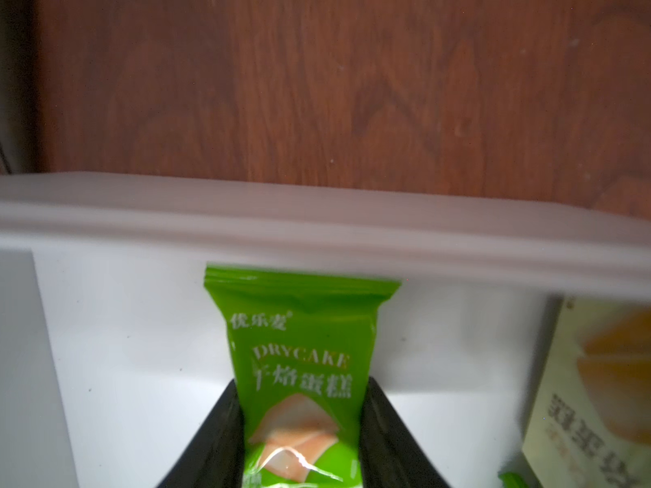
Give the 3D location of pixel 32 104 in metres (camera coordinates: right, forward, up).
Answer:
(-0.088, 0.075, 0.039)

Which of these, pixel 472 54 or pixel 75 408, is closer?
pixel 472 54

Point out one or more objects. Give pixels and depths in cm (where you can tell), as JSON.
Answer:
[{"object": "green DRYCAKE cookie packet", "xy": [298, 338], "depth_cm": 6.9}, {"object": "storage box", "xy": [307, 211]}]

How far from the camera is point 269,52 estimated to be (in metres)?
0.076

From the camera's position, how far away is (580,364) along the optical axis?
3.11 inches

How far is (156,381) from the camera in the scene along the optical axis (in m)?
0.099

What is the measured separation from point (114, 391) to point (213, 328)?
4.9 centimetres

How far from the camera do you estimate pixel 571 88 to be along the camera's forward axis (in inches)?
3.21

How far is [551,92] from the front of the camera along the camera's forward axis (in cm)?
8.1

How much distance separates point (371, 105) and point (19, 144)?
0.105m

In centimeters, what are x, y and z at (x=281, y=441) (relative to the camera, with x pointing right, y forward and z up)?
(-1.2, 7.1, -4.8)

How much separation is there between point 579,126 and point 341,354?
9.1cm

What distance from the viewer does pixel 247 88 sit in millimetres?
78

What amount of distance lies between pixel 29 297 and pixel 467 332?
151 mm

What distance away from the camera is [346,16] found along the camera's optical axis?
0.245ft

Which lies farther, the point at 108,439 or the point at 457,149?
the point at 108,439

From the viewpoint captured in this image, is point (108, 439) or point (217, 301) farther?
point (108, 439)

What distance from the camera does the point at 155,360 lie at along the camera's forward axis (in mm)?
97
